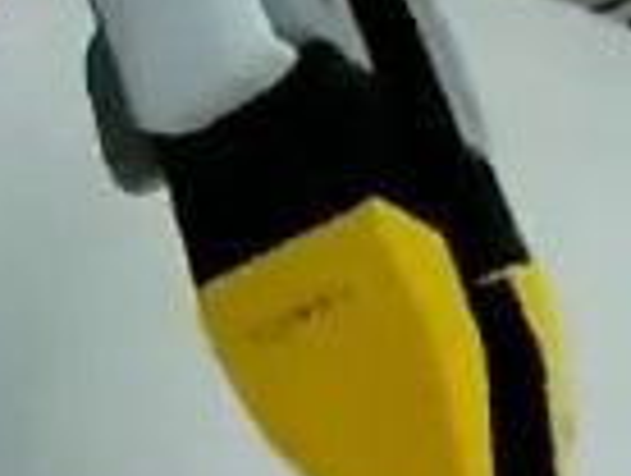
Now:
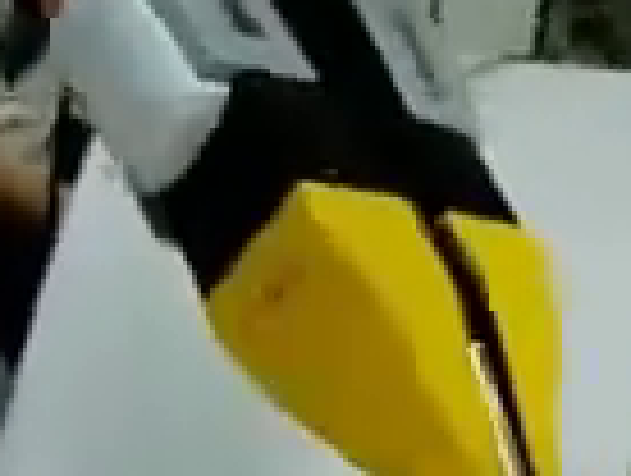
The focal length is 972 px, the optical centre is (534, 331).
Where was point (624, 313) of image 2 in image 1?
hidden
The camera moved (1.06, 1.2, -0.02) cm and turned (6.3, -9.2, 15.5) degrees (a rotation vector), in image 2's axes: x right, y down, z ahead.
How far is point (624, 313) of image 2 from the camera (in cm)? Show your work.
Same point in image 1: hidden, so can't triangulate
Estimated depth ≈ 37.5 cm
